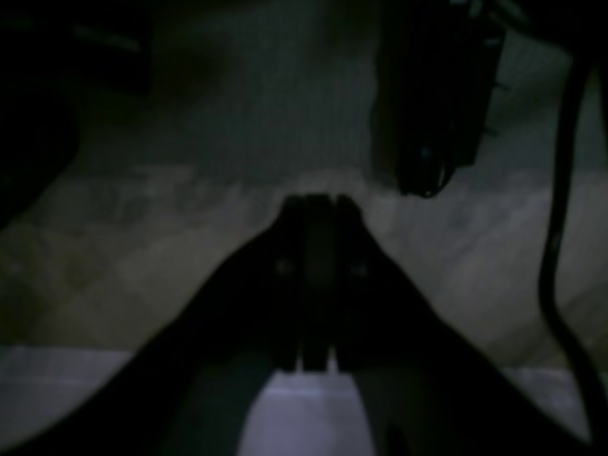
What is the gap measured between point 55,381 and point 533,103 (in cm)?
115.4

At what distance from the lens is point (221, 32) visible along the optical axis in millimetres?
617

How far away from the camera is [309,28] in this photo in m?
0.60

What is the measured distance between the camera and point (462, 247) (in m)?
0.82

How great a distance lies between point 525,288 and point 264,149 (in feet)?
2.04

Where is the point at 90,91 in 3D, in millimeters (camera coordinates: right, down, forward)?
(-341, -217, 683)

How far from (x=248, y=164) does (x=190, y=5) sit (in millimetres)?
256

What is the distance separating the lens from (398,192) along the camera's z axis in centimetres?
75.5

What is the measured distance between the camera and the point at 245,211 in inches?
32.03

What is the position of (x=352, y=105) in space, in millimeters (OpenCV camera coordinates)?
(77, -192, 667)

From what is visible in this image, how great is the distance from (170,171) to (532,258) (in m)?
0.72

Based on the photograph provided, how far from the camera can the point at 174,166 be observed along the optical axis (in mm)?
764

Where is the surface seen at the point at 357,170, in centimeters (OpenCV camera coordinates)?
(9.3, -9.9, 73.6)

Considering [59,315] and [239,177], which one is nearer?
[239,177]

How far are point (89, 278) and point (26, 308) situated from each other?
23.5 centimetres

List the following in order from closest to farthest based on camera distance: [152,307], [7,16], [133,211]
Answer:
[7,16]
[133,211]
[152,307]

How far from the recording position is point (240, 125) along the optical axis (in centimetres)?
70.5

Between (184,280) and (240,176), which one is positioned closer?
(240,176)

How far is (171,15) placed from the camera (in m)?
0.60

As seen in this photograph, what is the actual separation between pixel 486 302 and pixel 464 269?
120 mm

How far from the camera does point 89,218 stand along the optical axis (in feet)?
2.80

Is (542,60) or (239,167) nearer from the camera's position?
(542,60)

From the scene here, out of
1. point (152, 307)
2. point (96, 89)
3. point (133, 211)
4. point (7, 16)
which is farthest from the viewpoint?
point (152, 307)
